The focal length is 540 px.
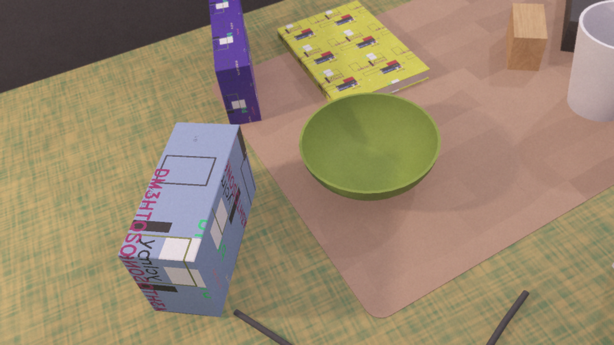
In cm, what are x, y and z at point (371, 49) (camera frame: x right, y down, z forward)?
(8.3, -16.0, 69.9)

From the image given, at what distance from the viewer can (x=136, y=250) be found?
0.427 meters

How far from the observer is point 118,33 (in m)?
0.958

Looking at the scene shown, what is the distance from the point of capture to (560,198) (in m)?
0.536

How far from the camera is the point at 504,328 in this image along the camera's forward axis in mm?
451

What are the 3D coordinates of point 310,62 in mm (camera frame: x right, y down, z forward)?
(5, -142, 694)

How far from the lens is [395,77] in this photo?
0.658 metres

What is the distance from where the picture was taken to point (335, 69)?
2.229 feet

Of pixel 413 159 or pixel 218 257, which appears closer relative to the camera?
pixel 218 257

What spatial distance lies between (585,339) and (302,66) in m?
0.449

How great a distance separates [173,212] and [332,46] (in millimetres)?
361

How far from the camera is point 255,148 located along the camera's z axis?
2.043 feet

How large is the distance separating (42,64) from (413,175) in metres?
0.713

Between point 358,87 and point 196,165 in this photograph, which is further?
point 358,87

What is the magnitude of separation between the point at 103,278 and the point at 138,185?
119 mm

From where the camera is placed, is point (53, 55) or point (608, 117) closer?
point (608, 117)

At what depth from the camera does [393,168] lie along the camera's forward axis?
577 mm
